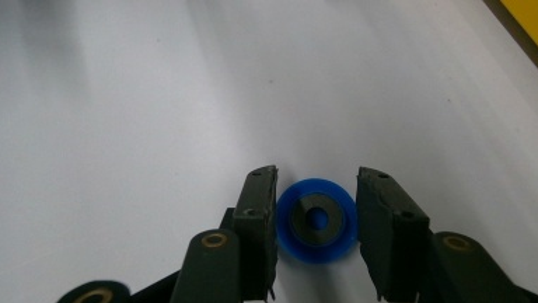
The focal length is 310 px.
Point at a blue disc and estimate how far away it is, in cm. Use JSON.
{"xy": [317, 215], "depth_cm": 8.8}
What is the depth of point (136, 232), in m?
0.111
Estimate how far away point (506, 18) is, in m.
0.147
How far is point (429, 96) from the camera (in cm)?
13.1
